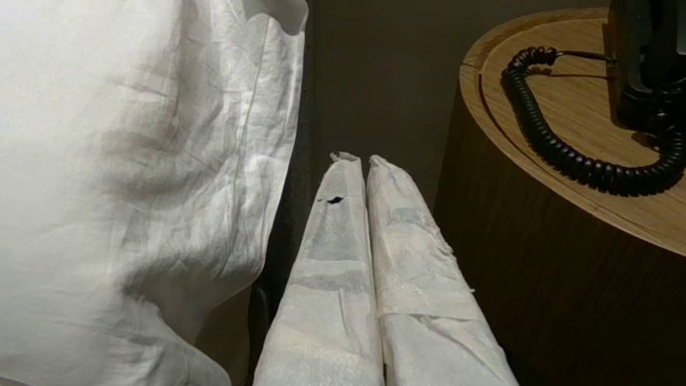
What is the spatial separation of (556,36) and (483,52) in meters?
0.088

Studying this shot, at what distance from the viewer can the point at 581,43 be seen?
51.9 cm

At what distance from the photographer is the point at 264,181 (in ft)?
1.235

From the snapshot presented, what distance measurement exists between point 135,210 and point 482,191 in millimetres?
252

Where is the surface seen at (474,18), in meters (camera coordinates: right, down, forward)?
(0.163, -0.217, 0.688)

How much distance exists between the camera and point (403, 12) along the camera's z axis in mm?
683

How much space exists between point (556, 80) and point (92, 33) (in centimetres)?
36.0

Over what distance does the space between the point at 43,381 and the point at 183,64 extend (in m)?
0.194

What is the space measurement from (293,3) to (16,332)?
0.281 m

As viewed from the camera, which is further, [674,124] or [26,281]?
[674,124]

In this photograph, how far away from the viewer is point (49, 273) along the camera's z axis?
234 millimetres

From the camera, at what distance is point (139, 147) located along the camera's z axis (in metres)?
0.285

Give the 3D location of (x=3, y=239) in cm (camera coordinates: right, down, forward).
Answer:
(-15.1, 2.1, 23.3)

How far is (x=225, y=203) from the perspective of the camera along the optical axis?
1.118 feet

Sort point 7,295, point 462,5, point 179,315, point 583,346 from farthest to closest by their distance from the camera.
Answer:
point 462,5
point 583,346
point 179,315
point 7,295

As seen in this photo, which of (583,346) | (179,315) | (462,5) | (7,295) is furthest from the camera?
(462,5)

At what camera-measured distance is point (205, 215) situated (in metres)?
0.321

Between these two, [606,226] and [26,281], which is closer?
[26,281]

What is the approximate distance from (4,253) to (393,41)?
57.0cm

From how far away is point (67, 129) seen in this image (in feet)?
0.869

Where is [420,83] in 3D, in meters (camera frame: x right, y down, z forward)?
(0.106, -0.149, 0.749)

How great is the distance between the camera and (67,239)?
0.241 m

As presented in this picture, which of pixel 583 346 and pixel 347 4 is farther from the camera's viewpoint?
pixel 347 4
